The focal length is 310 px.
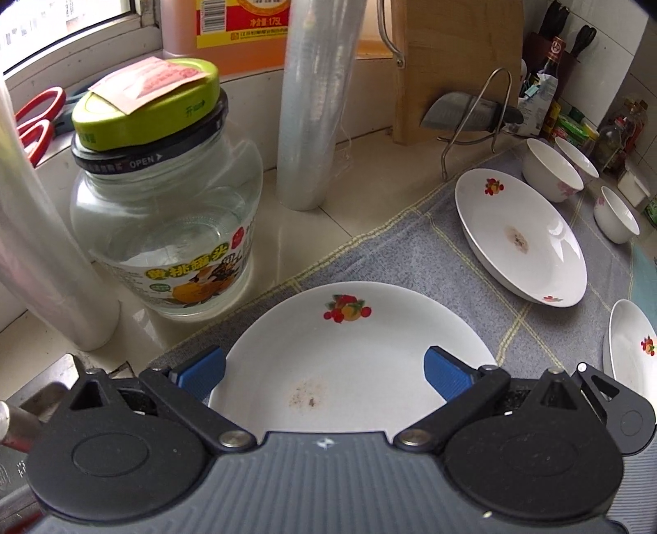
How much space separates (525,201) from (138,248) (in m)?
0.389

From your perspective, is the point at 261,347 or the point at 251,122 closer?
the point at 261,347

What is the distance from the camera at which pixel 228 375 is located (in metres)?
0.155

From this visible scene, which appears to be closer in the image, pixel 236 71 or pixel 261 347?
pixel 261 347

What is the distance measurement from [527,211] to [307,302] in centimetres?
30.0

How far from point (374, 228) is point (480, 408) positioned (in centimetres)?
21.6

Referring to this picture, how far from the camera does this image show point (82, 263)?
0.145 meters

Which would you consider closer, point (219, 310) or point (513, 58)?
point (219, 310)

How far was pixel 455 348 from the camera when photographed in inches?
7.41

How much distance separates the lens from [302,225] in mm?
261

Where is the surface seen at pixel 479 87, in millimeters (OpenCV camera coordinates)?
(185, -225, 283)

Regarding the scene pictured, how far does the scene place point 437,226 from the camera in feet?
0.927

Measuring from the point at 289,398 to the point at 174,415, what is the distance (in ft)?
0.393

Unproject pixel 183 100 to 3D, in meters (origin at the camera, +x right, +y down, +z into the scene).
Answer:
(-0.054, -0.067, 0.095)

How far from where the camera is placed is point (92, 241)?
0.116 metres

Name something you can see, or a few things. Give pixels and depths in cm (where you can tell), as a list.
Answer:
- cleaver [449,111]: 26.5 cm
- wooden cutting board [456,62]: 23.9 cm
- glass jar [166,230]

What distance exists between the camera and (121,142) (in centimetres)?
9.1

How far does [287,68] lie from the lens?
170 millimetres
